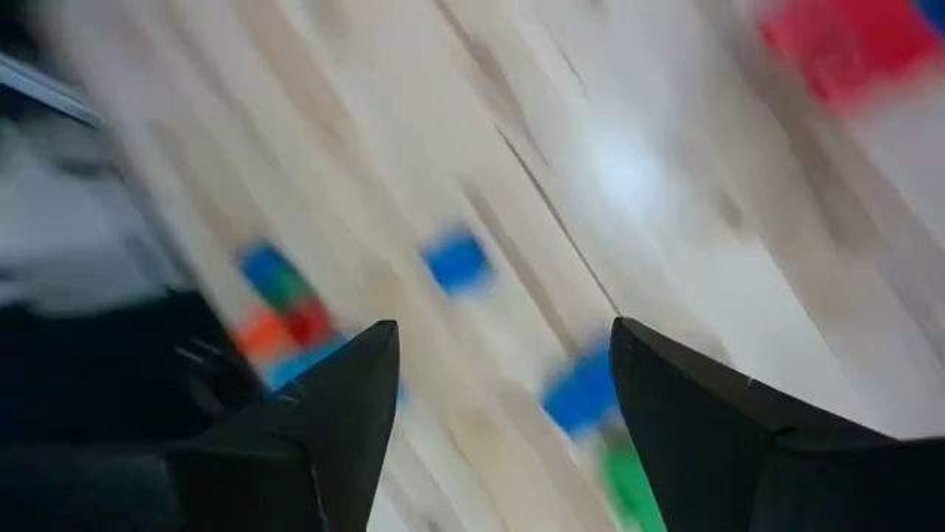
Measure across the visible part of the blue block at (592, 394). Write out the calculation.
Real size ≈ 3.3 cm
Endpoints: (570, 370), (608, 411)
Size in pixels = √((608 − 570)² + (411 − 370)²) = 56 px
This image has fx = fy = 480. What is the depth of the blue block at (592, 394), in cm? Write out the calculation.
Depth = focal length × real size / size in pixels = 480 × 3.3 / 56 = 28.3 cm
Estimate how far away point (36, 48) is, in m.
0.495
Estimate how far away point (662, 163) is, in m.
0.255
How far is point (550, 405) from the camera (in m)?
0.308
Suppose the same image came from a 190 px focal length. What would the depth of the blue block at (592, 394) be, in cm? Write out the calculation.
Depth = focal length × real size / size in pixels = 190 × 3.3 / 56 = 11.2 cm
